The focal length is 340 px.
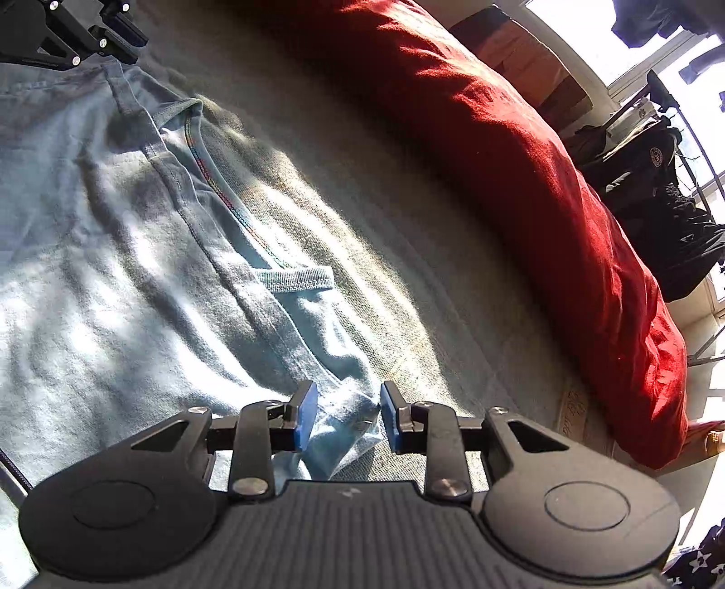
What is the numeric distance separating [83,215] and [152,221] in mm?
45

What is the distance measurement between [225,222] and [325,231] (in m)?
0.076

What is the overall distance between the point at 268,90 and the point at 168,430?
0.346m

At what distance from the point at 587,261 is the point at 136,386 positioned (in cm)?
45.0

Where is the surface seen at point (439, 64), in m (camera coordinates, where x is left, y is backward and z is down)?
(-0.112, -0.337, -0.315)

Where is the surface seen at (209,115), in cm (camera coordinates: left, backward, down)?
(12.0, -23.3, -16.6)

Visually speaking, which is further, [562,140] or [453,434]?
[562,140]

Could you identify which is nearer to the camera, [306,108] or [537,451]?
[537,451]

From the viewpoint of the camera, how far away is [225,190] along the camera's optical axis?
20.5 cm

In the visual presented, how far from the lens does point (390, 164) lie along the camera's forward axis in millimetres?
342

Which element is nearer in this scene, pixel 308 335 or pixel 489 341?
pixel 308 335

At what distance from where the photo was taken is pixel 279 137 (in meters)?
0.266

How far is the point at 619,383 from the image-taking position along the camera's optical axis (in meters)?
0.364

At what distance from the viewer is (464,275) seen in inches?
12.73

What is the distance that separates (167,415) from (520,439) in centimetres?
13.5

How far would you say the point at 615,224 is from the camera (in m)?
0.481

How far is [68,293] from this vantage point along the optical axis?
12.1cm

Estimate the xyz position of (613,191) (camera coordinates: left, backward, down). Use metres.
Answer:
(-0.822, -0.773, -0.376)

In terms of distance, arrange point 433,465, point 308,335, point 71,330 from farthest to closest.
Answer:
point 308,335, point 71,330, point 433,465

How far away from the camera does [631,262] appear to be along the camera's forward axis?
1.406ft

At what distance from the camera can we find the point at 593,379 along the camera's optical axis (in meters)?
0.383

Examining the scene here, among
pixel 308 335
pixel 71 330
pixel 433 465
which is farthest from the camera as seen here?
pixel 308 335

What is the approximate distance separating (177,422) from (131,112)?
0.797 ft
